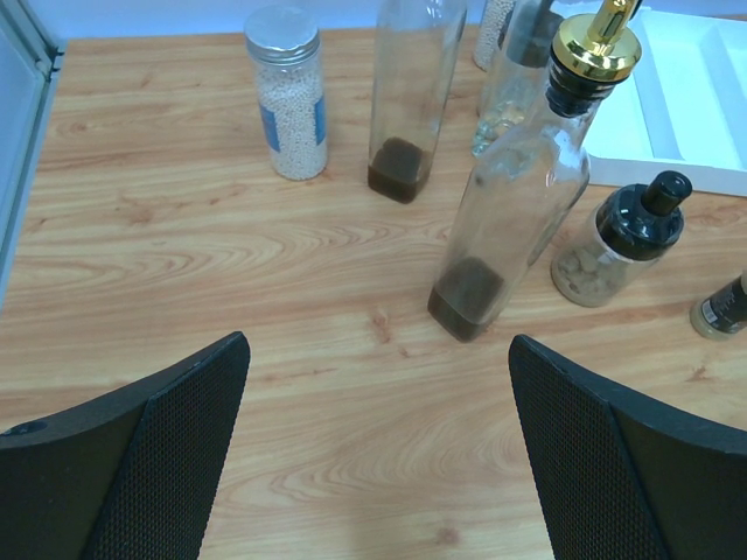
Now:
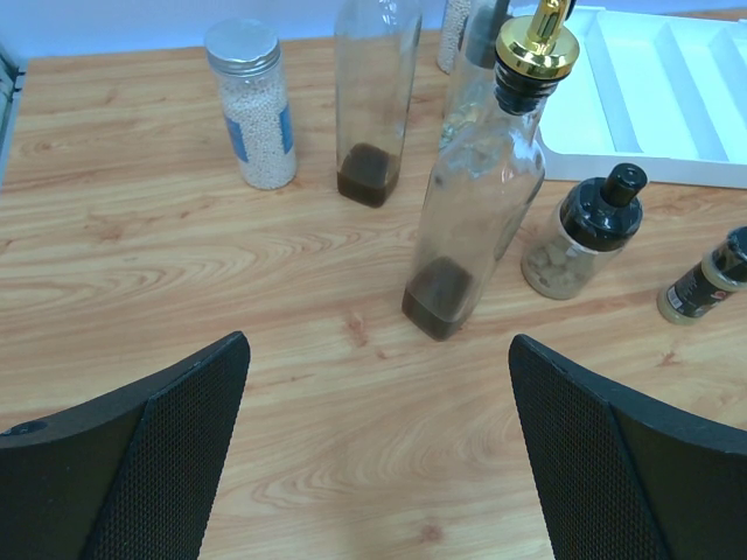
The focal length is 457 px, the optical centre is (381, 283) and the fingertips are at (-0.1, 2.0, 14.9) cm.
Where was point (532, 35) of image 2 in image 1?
[593, 34]
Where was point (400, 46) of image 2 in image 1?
[443, 40]
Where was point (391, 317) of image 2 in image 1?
[416, 316]
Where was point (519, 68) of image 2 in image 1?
[576, 68]
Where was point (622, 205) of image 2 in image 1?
[663, 214]
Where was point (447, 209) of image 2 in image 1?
[483, 210]
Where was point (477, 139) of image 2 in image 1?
[521, 140]
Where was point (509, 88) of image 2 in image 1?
[563, 89]
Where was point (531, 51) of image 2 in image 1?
[590, 51]
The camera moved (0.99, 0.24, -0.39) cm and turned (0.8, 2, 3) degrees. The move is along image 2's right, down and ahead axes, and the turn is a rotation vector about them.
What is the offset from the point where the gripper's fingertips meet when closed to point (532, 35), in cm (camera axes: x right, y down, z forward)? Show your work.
Match in image 1: (593, 34)
Lens distortion: small
With the camera's turn undone = (593, 34) rotated by (-0.8, -2, -3) degrees = (560, 36)
Shift in x = 560 - 532 = 28 px
Pixels from centre = 560 - 381 = 179 px
Depth = (focal length × move right - pixels from centre × move ahead) / shift = (457 × 0.99 - 179 × (-0.39)) / 28 = (452.43 - (-69.81)) / 28 = 522.24 / 28 = 18.7 cm
Right of the camera = (x - centre x) × depth / focal length = (532 - 381) × 18.7 / 457 = 6.2 cm
Down from the camera = (y - centre y) × depth / focal length = (35 - 283) × 18.7 / 457 = -10.1 cm
From the fingertips = (right, down, depth) - fingertips = (6.2, -10.1, 18.7) - (-0.1, 2.0, 14.9) = (6.3, -12.1, 3.8) cm
Would the fingertips close on that exact spot? no
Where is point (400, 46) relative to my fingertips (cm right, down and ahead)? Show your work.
Match in image 1: (443, 40)
Lens distortion: small
With the camera's turn undone = (443, 40) rotated by (-0.8, -2, -3) degrees = (414, 47)
Shift in x = 414 - 400 = 14 px
Pixels from centre = 414 - 381 = 33 px
Depth = (focal length × move right - pixels from centre × move ahead) / shift = (457 × 0.99 - 33 × (-0.39)) / 14 = (452.43 - (-12.87)) / 14 = 465.3 / 14 = 33.2 cm
Right of the camera ≈ 1.4 cm
Down from the camera ≈ -17.4 cm
From the fingertips = (right, down, depth) - fingertips = (1.4, -17.4, 33.2) - (-0.1, 2.0, 14.9) = (1.5, -19.4, 18.3) cm
Would the fingertips close on that exact spot? no
